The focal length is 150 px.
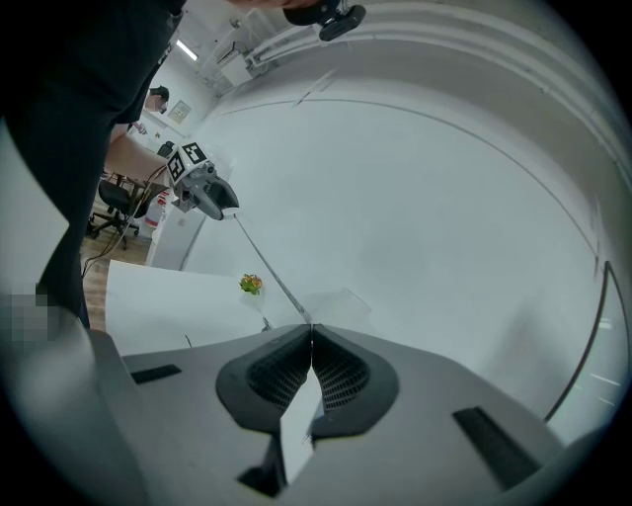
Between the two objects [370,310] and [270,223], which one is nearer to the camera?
[370,310]

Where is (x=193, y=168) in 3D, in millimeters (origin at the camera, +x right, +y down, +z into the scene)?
(-266, -186, 247)

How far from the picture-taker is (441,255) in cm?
47.2

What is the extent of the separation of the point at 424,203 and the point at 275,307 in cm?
80.7

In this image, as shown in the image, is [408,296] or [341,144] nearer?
[408,296]

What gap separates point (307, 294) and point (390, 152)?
0.782 metres

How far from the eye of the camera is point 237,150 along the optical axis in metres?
1.085

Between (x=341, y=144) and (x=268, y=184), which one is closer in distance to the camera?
(x=341, y=144)

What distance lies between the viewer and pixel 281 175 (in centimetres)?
81.5

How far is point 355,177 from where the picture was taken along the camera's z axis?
2.138 ft

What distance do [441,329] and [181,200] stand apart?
890 millimetres

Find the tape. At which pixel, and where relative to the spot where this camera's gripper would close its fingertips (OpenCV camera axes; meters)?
(262, 260), offset (-0.265, -0.017, 0.639)

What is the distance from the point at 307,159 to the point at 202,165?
645mm

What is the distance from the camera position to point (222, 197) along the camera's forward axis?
33.0 cm

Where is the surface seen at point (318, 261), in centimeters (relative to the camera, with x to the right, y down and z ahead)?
(1.4, 3.4, 64.1)

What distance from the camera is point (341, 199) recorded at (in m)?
0.656

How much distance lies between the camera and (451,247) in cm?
46.1

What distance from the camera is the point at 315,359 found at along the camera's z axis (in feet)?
0.328
